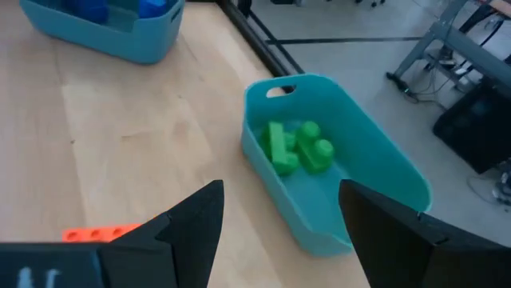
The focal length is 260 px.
If the wrist camera were remounted upside down, on which side of the gripper would the orange block seen at (101,234) show up in its photos, right or left?
A: right
B: left
=> A: right
To tow the orange block seen at (101,234) further from the centre of the photo, which side of it should the rope be tied to, right or left?
A: right
B: left
=> B: left
